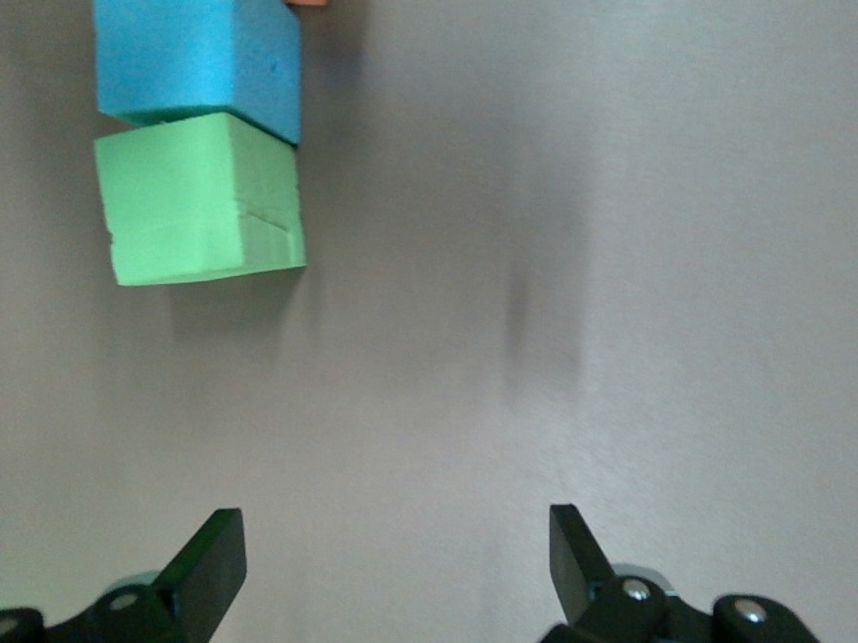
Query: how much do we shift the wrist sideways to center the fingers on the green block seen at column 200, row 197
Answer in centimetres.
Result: 7.8cm to the left
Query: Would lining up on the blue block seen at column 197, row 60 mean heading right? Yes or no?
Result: no
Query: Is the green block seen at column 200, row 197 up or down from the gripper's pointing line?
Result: up
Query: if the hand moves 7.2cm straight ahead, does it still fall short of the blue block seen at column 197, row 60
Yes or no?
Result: no
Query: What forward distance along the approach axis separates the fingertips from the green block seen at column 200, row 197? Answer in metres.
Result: about 0.047m
